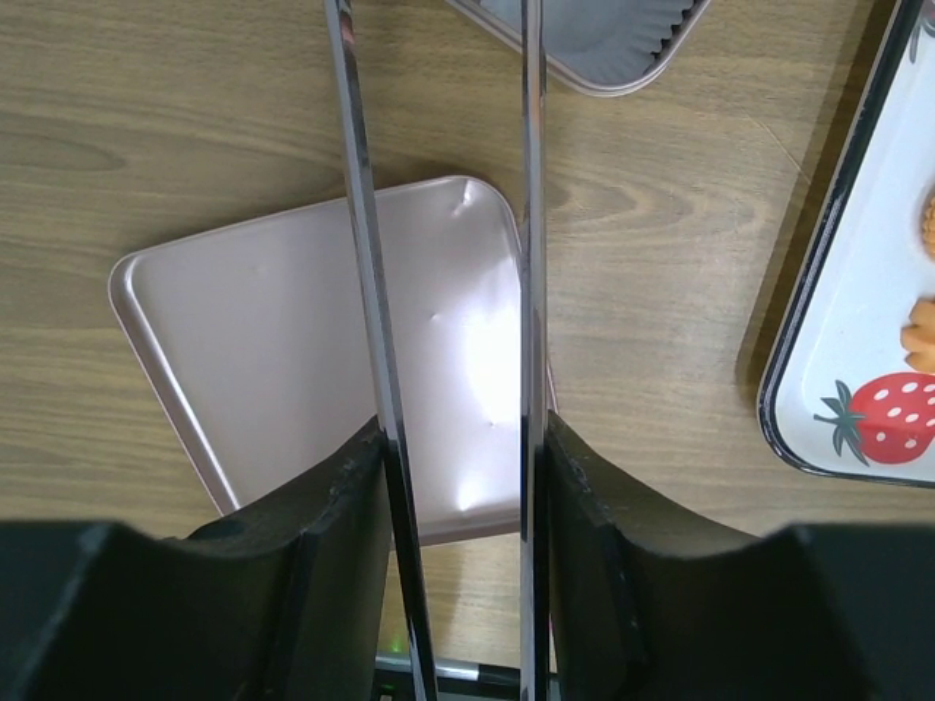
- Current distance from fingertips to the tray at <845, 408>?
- 8.4 inches
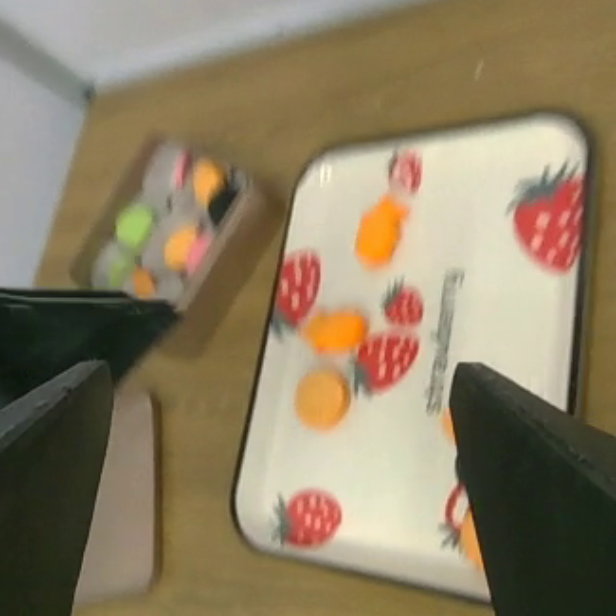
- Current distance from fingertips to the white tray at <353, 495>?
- 16.6 inches
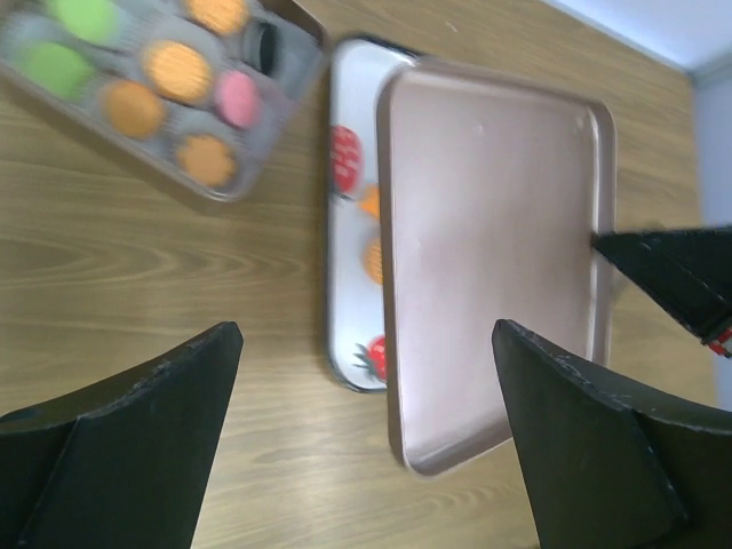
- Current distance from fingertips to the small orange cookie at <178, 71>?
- 12.2 inches
